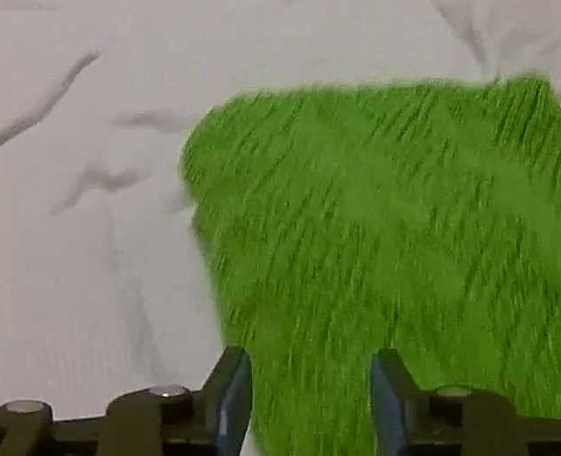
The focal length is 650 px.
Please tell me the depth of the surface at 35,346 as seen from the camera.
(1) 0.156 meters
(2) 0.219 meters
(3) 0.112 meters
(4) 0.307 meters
(4)

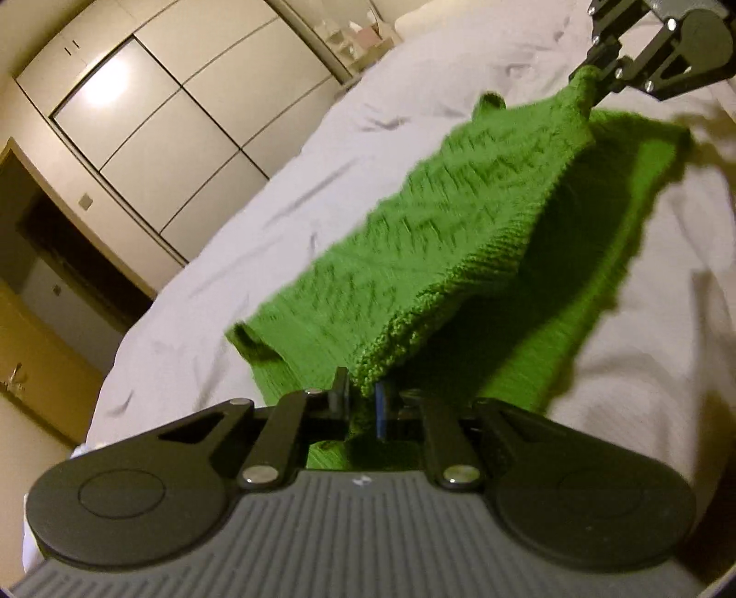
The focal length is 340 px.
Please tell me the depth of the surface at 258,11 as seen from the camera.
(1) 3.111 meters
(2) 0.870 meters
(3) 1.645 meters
(3)

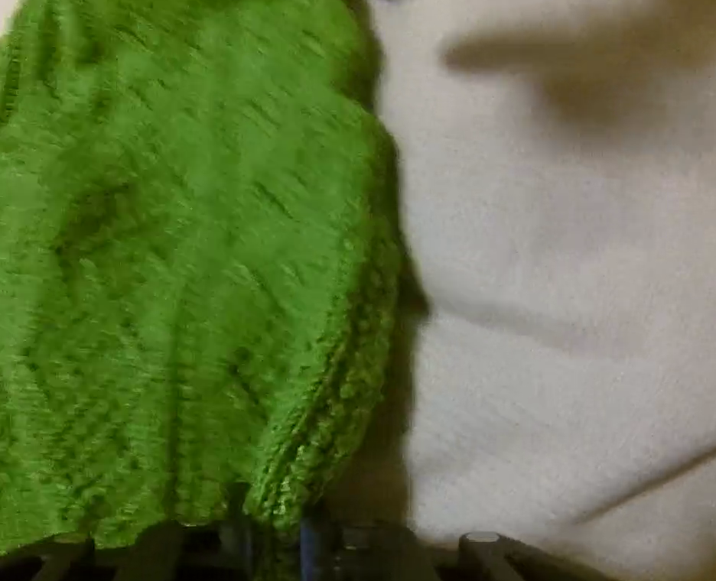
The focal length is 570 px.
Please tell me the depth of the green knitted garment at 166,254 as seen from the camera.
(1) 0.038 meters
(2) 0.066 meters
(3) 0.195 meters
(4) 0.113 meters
(3)

